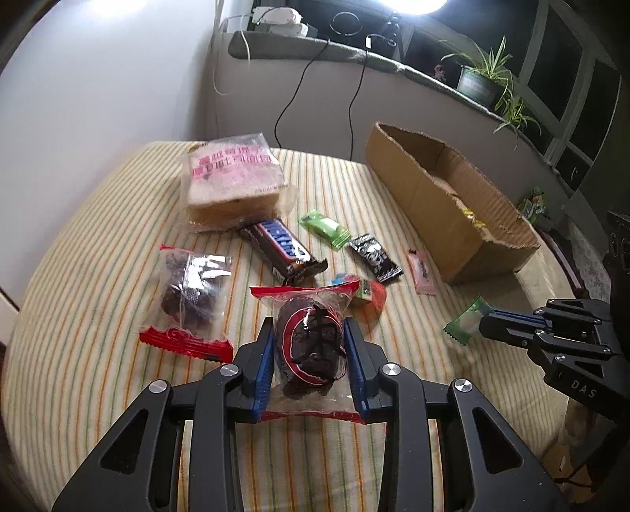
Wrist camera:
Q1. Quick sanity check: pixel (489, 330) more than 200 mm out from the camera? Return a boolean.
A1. false

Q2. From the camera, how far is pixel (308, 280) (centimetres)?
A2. 17.8 cm

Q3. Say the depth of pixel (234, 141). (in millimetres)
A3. 216 mm

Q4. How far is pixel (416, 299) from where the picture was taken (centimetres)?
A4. 18.8 cm

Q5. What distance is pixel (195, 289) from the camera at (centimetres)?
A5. 11.8 cm

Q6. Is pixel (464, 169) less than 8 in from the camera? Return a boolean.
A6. false

